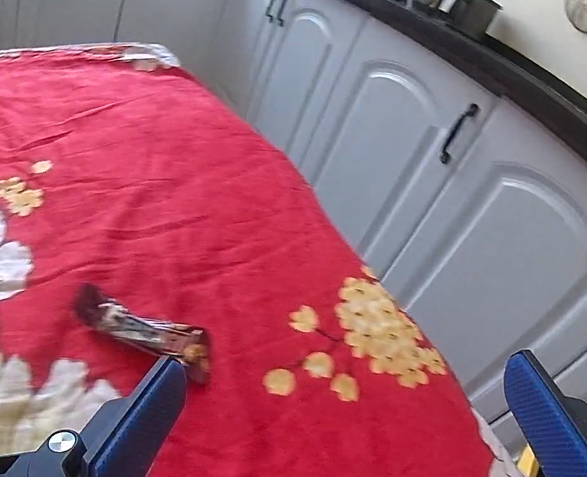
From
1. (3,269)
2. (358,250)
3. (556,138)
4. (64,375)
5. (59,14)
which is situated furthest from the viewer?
(59,14)

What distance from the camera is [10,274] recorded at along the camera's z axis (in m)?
0.193

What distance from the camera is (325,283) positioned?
271 mm

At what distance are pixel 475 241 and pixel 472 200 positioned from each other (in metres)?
0.073

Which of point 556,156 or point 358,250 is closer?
point 556,156

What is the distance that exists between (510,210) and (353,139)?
417 millimetres

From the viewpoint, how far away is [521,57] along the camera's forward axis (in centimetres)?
97.1

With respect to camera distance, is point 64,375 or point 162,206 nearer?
point 64,375

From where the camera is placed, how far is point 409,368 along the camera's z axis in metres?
0.233

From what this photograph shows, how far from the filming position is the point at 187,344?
0.202 metres

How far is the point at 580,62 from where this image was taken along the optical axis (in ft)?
2.696

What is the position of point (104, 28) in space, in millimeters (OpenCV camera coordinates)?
(-726, -780, 1192)

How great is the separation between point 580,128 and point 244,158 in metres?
0.468

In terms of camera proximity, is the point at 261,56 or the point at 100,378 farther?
the point at 261,56

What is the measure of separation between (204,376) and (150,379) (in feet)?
0.363

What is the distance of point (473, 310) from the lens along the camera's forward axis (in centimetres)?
65.5

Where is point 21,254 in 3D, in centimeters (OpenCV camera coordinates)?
(-17.5, 0.8, 20.7)

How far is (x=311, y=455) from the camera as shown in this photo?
184mm

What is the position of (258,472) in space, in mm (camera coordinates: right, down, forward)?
(-21, 115, 169)

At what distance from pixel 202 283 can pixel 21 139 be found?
8.79 inches

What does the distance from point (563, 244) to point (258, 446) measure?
1.791ft

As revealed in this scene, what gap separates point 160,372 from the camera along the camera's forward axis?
10.0cm

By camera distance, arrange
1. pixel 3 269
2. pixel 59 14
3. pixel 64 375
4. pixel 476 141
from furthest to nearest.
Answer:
pixel 59 14
pixel 476 141
pixel 3 269
pixel 64 375
